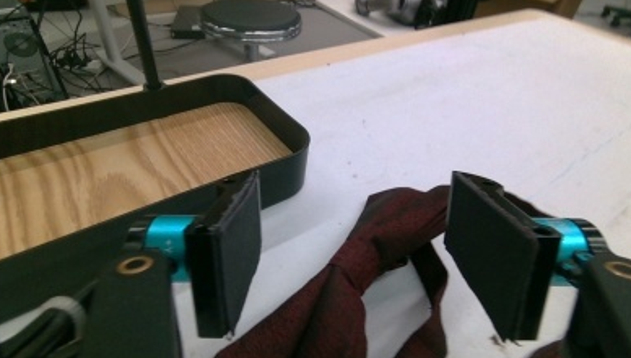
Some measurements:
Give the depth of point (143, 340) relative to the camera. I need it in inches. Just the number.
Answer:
1.9
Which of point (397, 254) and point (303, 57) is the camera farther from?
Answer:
point (303, 57)
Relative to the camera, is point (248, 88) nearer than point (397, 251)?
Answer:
Nope
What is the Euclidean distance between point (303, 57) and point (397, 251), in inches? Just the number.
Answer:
10.8
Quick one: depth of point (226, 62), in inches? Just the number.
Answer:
69.3
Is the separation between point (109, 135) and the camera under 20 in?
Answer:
Yep
